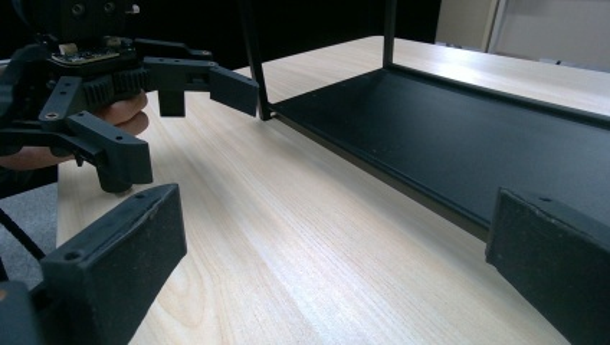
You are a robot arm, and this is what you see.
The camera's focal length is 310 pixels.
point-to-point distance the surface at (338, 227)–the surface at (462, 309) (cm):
9.3
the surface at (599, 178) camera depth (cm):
23.7
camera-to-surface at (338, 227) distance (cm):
23.3
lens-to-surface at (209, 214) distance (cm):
25.6
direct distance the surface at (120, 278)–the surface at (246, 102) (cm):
17.8
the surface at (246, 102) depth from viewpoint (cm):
22.6
